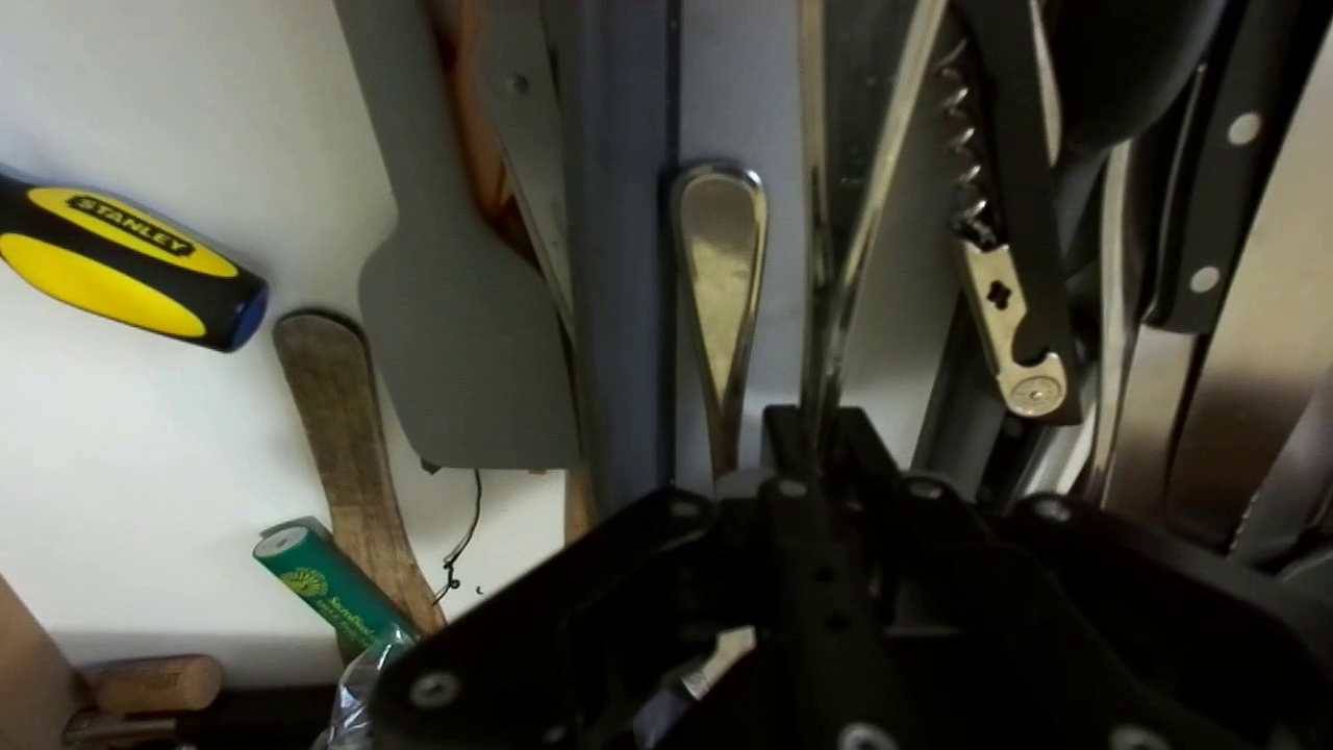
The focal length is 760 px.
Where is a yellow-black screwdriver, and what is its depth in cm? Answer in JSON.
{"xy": [125, 259], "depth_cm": 19.3}
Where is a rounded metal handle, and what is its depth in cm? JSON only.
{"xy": [721, 235], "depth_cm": 19.5}
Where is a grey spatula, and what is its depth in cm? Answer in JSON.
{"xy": [469, 344], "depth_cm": 21.9}
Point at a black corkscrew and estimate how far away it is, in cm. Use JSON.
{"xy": [1015, 313], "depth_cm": 19.5}
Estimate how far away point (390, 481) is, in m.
0.274
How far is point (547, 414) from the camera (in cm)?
23.4
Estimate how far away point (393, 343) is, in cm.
21.9
